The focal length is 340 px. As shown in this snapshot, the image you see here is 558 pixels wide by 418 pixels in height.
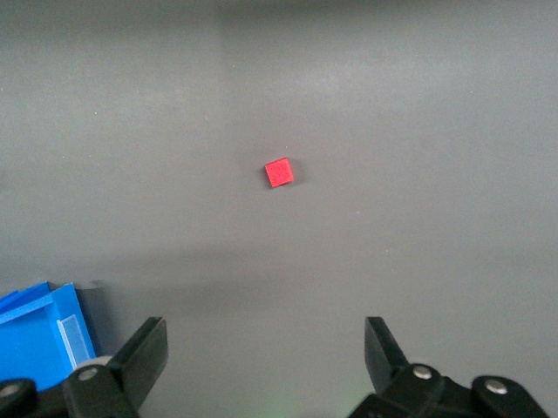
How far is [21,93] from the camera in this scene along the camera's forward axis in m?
0.530

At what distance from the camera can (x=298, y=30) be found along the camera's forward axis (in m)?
0.512

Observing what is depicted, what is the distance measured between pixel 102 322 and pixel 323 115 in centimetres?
53.7

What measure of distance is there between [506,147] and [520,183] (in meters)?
0.067

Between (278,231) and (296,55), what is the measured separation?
0.927 ft

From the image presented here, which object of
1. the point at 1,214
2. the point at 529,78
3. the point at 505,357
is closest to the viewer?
the point at 529,78

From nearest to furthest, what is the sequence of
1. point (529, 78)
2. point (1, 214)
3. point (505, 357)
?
point (529, 78) < point (1, 214) < point (505, 357)

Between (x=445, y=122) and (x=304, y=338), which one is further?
(x=304, y=338)

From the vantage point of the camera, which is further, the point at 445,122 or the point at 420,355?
the point at 420,355

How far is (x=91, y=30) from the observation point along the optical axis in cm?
51.1

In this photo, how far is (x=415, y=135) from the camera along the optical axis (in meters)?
0.543

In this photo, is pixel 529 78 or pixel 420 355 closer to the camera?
pixel 529 78

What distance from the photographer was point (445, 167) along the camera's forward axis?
55.4 centimetres

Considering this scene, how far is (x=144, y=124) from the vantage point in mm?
540

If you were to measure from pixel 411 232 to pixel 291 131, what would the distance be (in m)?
0.265

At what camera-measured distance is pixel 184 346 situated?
62.1 cm

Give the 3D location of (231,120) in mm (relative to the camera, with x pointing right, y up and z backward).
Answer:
(-80, 144, -539)

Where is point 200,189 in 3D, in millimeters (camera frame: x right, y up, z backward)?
(-135, 35, -562)

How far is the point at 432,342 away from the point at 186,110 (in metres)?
0.597

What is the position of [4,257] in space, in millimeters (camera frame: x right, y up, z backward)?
(-484, -82, -585)

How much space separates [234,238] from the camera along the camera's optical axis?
0.579 meters

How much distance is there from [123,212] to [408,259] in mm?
496

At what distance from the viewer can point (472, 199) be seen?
565 mm
